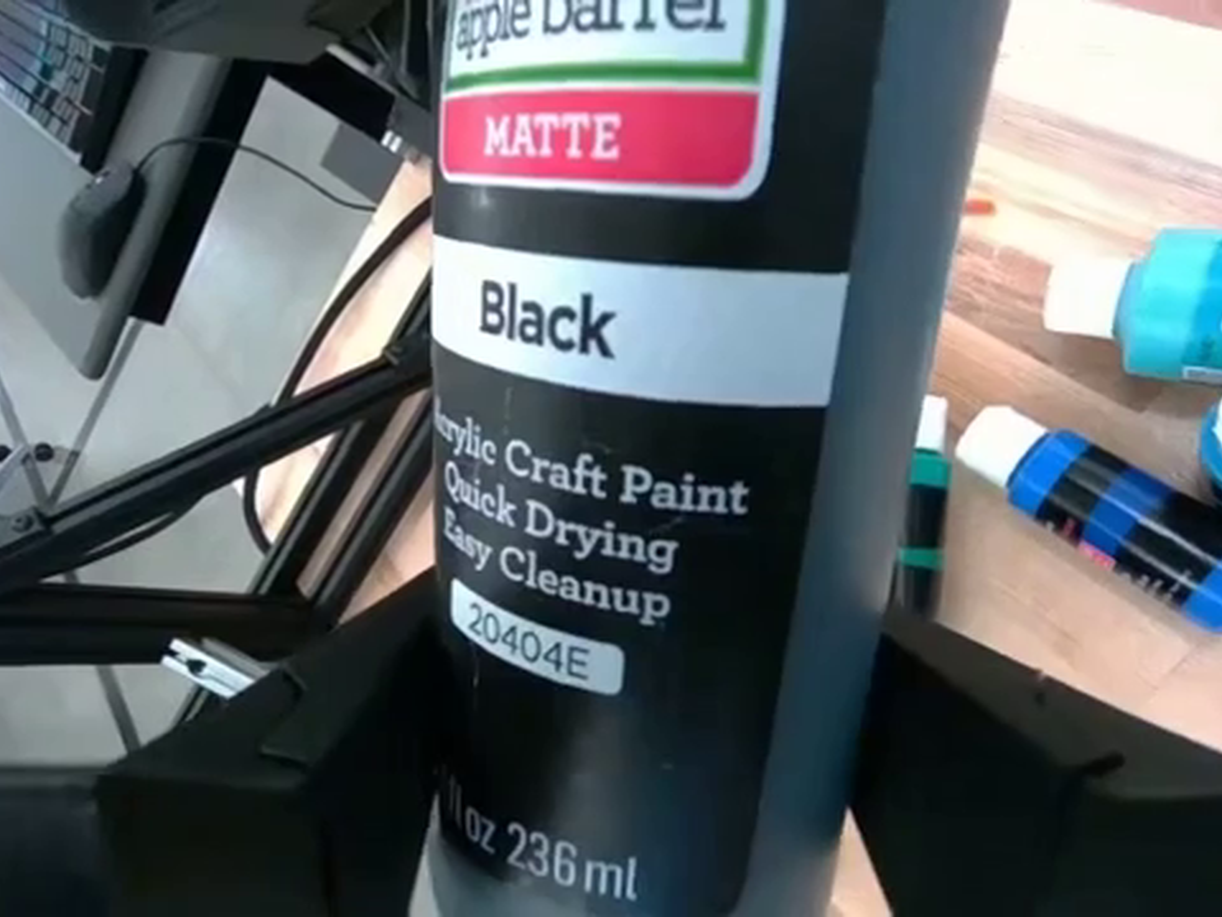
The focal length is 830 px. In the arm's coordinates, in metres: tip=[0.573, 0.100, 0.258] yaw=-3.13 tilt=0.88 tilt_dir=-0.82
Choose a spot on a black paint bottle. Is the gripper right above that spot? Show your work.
Black paint bottle: at (711, 149)
Where the gripper would land: (1030, 645)
Error right in the image ~ 0.038 m (as if seen from straight overhead; perspective puts the point's pixel left of the landing spot)
Error up in the image ~ 0.027 m
Image right, in the arm's axes = (cos(yaw), sin(yaw)) = (cos(-3.13), sin(-3.13)) = (-1.000, -0.012)
Image up, in the arm's axes = (-sin(yaw), cos(yaw)) = (0.012, -1.000)
Move = error right * image right + error up * image up = 0.038 * (-1.000, -0.012) + 0.027 * (0.012, -1.000) = (-0.038, -0.027) m
New position = tip + move = (0.573, 0.100) + (-0.038, -0.027) = (0.535, 0.073) m
Distance to move = sqrt((-0.038)**2 + (-0.027)**2) = 0.047 m
Lined up (within 0.02 m)? 0.047 >= 0.02, so no
